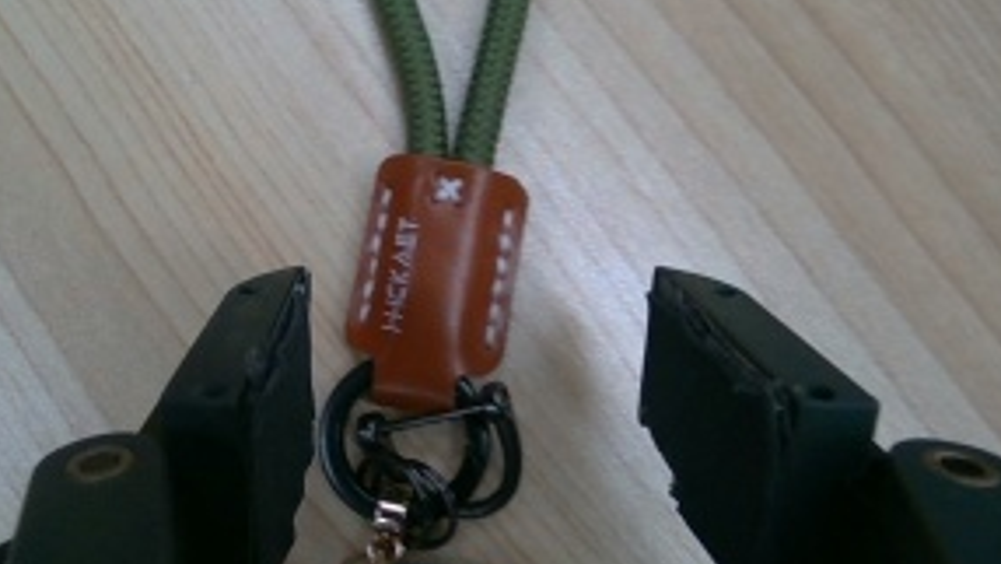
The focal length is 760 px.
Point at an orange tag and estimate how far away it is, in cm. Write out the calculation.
Position in the image: (446, 229)
Edge pixels: (411, 407), (460, 163)
Span in the image = sqrt((460 - 411)**2 + (407 - 163)**2) = 249 px
Real span ~ 3.9 cm
Depth = focal length * real span / span in the image = 760 * 3.9 / 249 = 11.9 cm
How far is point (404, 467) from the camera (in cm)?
12.0
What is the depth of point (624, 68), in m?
0.14
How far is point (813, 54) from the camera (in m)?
0.14
